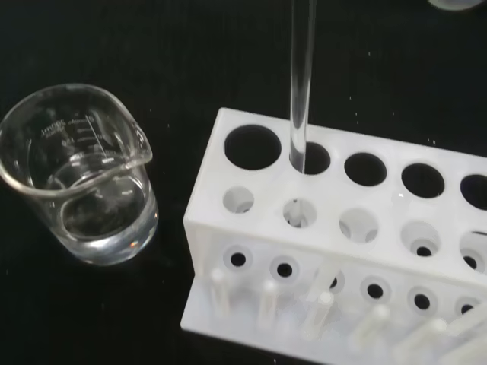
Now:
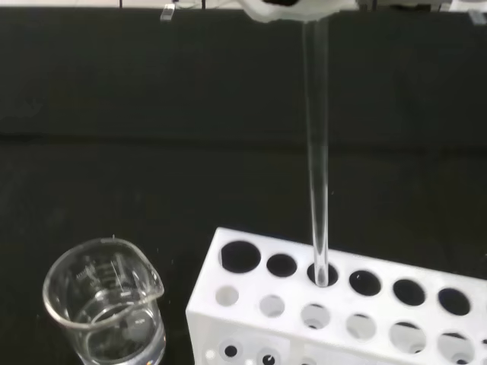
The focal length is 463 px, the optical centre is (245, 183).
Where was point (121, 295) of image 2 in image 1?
[103, 161]
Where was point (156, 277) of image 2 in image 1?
[143, 140]
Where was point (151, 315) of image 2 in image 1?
[140, 186]
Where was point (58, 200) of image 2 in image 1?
[27, 44]
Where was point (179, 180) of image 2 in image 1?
[176, 28]
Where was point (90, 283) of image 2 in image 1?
[61, 142]
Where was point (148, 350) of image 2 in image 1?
[134, 227]
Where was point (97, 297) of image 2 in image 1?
[72, 161]
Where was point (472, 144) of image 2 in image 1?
out of view
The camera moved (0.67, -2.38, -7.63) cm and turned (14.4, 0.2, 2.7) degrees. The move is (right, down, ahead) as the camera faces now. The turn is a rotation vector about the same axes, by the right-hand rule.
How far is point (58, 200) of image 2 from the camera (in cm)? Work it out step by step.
In image 1: (27, 44)
Lens distortion: small
Corrected for the turn = (27, 44) rotated by (-14.4, -0.2, -2.7) degrees = (30, 174)
Shift in x = 30 - 58 = -28 px
Pixels from centre = 30 - 245 = -215 px
Depth = (focal length * move right - pixels from centre * move ahead) / shift = (463 * 0.67 - (-215) * (-7.63)) / (-28) = (310.21 - 1640.45) / (-28) = -1330.24 / (-28) = 47.5 cm
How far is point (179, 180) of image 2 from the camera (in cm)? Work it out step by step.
In image 1: (176, 28)
Lens distortion: small
Corrected for the turn = (176, 28) rotated by (-14.4, -0.2, -2.7) degrees = (174, 153)
Shift in y = 153 - 180 = -27 px
Pixels from centre = 153 - 183 = -30 px
Depth = (focal length * move down - pixels from centre * move ahead) / shift = (463 * (-2.38) - (-30) * (-7.63)) / (-27) = (-1101.94 - 228.9) / (-27) = -1330.84 / (-27) = 49.3 cm
